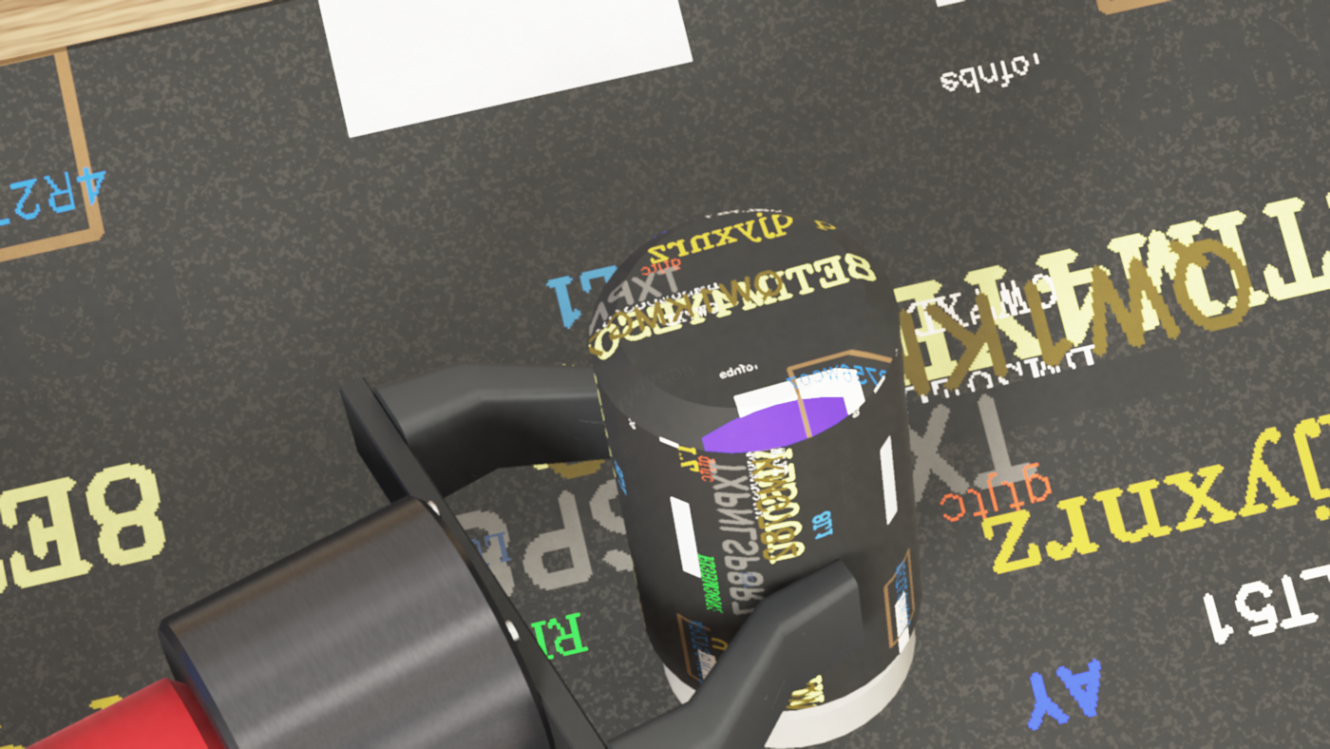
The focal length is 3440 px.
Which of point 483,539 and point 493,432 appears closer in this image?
point 493,432

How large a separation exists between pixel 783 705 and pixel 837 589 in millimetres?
27

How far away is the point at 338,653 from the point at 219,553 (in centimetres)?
16.2

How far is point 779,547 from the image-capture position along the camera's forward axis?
670 millimetres

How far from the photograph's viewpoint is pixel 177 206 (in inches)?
32.64

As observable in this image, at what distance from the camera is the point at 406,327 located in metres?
0.823

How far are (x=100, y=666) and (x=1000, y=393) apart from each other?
22.2 cm

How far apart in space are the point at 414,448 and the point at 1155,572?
0.198 meters

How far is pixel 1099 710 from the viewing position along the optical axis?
80.3 centimetres

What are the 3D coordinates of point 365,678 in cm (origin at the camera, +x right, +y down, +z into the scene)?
(-5.7, 5.8, 65.3)

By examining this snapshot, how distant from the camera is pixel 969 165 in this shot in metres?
0.833

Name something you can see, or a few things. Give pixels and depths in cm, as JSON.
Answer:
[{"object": "jar", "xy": [762, 446], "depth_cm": 64.6}]

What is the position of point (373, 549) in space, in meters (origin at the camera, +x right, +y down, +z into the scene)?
(-0.057, 0.034, 0.668)

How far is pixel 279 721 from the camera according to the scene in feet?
2.130

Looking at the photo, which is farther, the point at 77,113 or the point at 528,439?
the point at 77,113

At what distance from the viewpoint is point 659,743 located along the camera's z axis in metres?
0.653

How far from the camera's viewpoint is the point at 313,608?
0.660m

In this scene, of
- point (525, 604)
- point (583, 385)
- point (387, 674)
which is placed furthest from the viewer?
point (525, 604)
